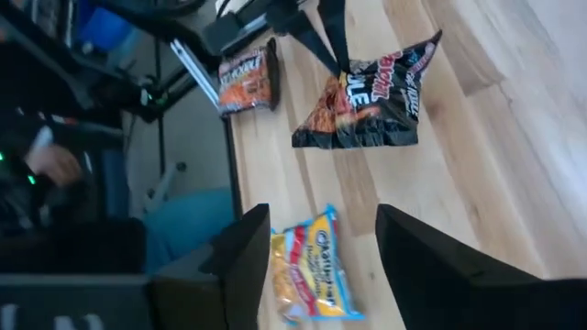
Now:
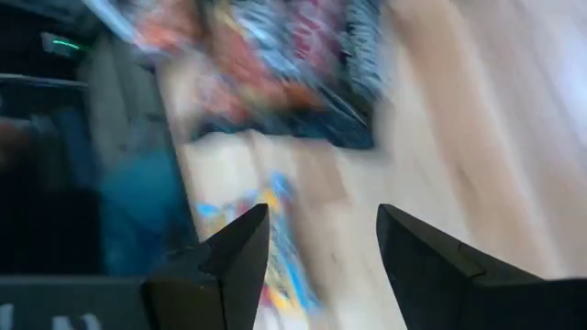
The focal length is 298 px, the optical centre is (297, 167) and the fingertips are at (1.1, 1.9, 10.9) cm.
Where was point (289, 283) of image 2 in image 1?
[336, 293]
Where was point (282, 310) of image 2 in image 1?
[328, 316]
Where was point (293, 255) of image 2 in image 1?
[341, 270]
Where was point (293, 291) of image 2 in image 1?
[339, 300]
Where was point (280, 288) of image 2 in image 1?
[328, 297]
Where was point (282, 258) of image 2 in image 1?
[332, 272]
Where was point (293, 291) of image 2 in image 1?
[340, 300]
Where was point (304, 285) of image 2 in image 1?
[347, 297]
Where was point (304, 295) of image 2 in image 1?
[348, 304]
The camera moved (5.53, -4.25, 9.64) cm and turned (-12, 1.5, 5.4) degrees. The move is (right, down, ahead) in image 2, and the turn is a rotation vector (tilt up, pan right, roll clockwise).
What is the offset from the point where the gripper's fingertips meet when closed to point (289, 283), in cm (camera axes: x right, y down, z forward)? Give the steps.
Same point in image 1: (336, 293)
Lens distortion: small
Without the rotation = (336, 293) rotated by (12, -1.5, -5.4) degrees = (334, 221)
Parallax in y = 221 - 283 = -62 px
Pixels from centre = 221 - 167 = 54 px
Depth = (focal length * move down - pixels from centre * move ahead) / parallax = (298 * (-4.25) - 54 * 9.64) / (-62) = (-1266.5 - 520.56) / (-62) = -1787.06 / (-62) = 28.8 cm
Right of the camera ≈ -0.8 cm
Down from the camera ≈ 11.4 cm
From the fingertips = (right, down, depth) - fingertips = (-0.8, 11.4, 28.8) - (1.1, 1.9, 10.9) = (-1.9, 9.5, 17.9) cm
Between the fingers? no
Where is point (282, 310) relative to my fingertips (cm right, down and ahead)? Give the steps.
Same point in image 1: (328, 316)
Lens distortion: small
Without the rotation = (328, 316) rotated by (12, -1.5, -5.4) degrees = (328, 241)
Parallax in y = 241 - 310 = -69 px
Pixels from centre = 241 - 167 = 74 px
Depth = (focal length * move down - pixels from centre * move ahead) / parallax = (298 * (-4.25) - 74 * 9.64) / (-69) = (-1266.5 - 713.36) / (-69) = -1979.86 / (-69) = 28.7 cm
Right of the camera = (x - centre x) * depth / focal length = (282 - 297) * 28.7 / 298 = -1.4 cm
Down from the camera = (y - centre y) * depth / focal length = (310 - 167) * 28.7 / 298 = 13.8 cm
From the fingertips = (right, down, depth) - fingertips = (-1.4, 13.8, 28.7) - (1.1, 1.9, 10.9) = (-2.5, 11.9, 17.8) cm
Between the fingers? no
